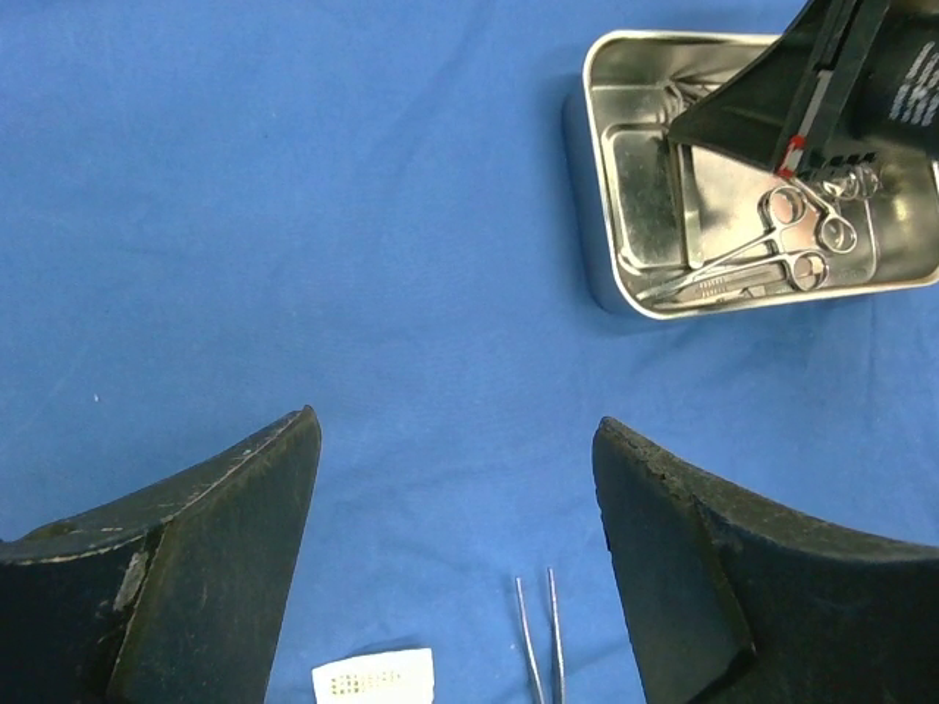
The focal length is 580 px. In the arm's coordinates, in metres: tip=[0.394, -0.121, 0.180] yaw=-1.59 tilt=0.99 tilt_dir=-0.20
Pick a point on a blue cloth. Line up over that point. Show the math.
Blue cloth: at (275, 206)
Where the gripper would land: (373, 419)
Offset right in the picture: about -0.054 m
Offset up in the picture: about 0.111 m
Picture right, in the arm's axes = (cos(yaw), sin(yaw)) = (cos(-1.59), sin(-1.59)) = (-0.019, -1.000)
Picture up, in the arm's axes = (-sin(yaw), cos(yaw)) = (1.000, -0.019)
Move = offset right * picture right + offset up * picture up = -0.054 * (-0.019, -1.000) + 0.111 * (1.000, -0.019) = (0.112, 0.052) m
Goal = tip + move = (0.394, -0.121) + (0.112, 0.052) = (0.506, -0.069) m
Length of the move = sqrt(0.112^2 + 0.052^2) = 0.123 m
Lined up before moving (within 0.02 m)? 0.123 >= 0.02, so no
